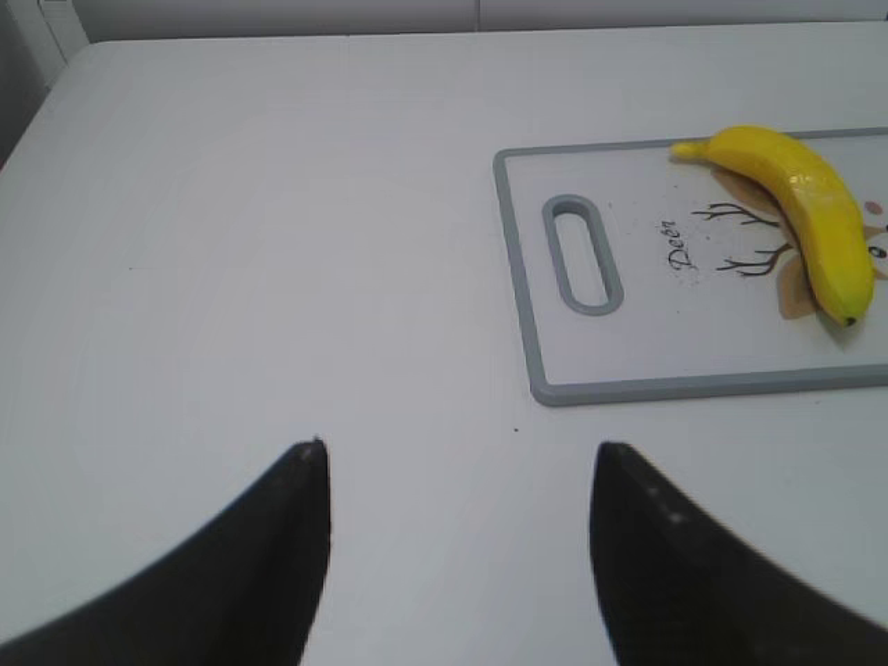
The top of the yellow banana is 3.7 centimetres above the table.
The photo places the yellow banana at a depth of 43.5 centimetres.
